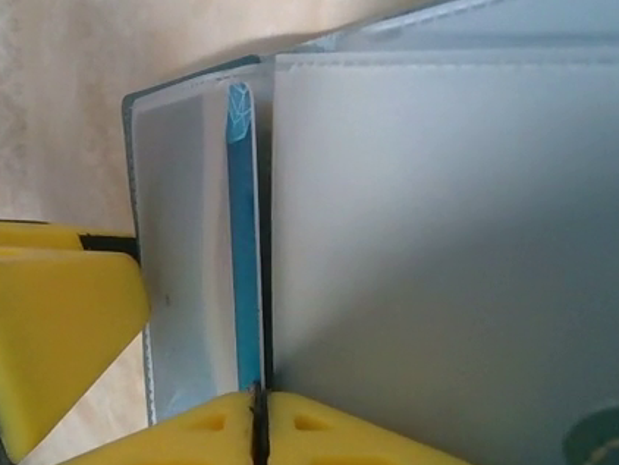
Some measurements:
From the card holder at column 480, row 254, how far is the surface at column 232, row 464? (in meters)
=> 0.038 meters
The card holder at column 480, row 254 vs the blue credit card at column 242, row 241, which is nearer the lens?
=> the card holder
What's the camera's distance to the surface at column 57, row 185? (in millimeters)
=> 202 millimeters
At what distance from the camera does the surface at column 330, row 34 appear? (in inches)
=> 3.6 inches
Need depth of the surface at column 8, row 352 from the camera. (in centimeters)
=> 9.1 centimeters
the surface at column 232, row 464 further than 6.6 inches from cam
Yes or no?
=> no
